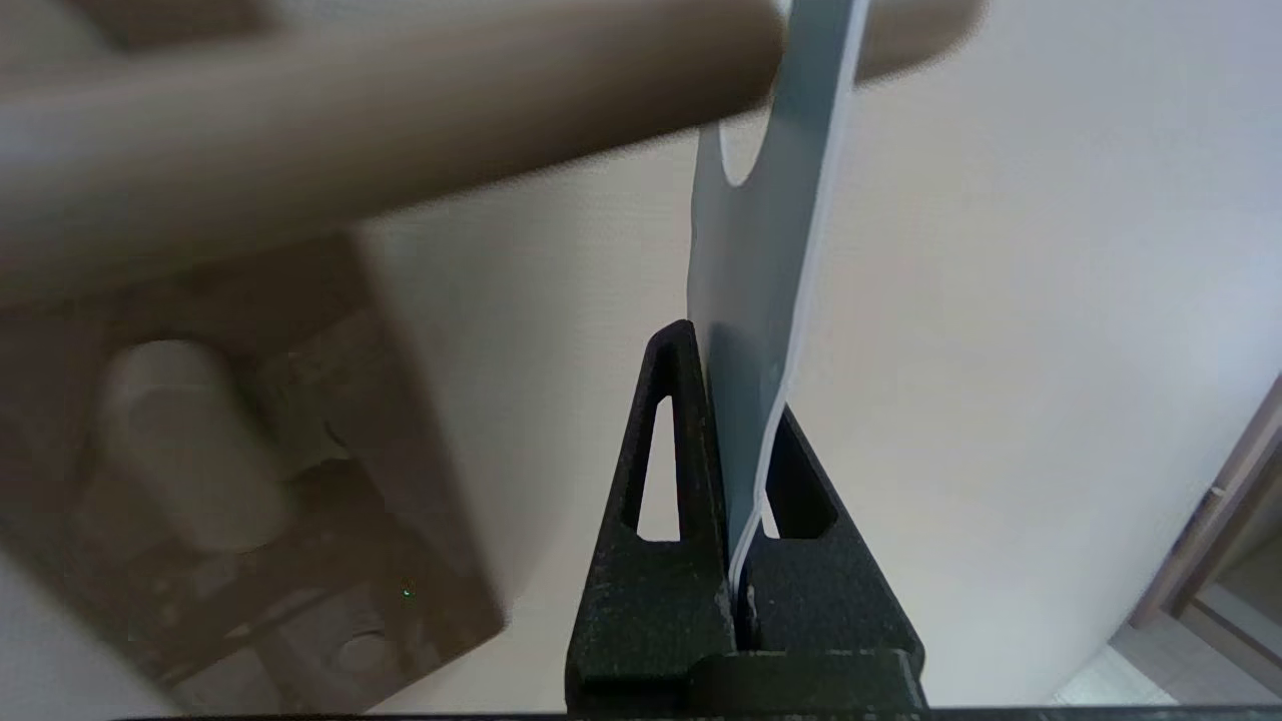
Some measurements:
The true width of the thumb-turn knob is 23 mm.
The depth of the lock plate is 131 mm.
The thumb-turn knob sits 116 mm from the camera.
